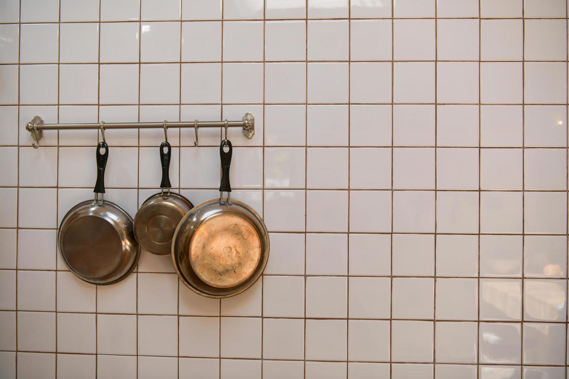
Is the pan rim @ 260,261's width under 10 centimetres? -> No
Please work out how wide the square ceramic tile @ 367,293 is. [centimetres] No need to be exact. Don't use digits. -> Ten centimetres
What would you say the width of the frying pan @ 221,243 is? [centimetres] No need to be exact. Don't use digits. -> Twenty-two centimetres
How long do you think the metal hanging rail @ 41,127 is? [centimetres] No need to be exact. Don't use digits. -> Fifty-four centimetres
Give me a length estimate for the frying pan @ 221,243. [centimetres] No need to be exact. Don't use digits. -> Thirty-six centimetres
